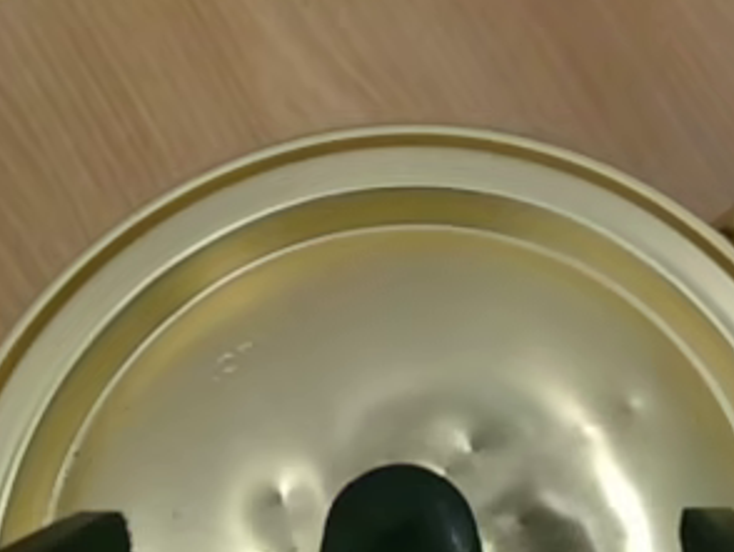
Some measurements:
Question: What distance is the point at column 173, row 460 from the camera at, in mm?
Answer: 182 millimeters

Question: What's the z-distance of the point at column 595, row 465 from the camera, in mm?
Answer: 172 millimeters

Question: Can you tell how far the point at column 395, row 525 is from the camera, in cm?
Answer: 15.8 centimeters

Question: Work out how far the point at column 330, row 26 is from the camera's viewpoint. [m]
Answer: 0.299 meters

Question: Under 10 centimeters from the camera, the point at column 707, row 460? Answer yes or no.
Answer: No

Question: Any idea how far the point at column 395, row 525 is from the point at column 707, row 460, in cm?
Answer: 6.0 centimeters

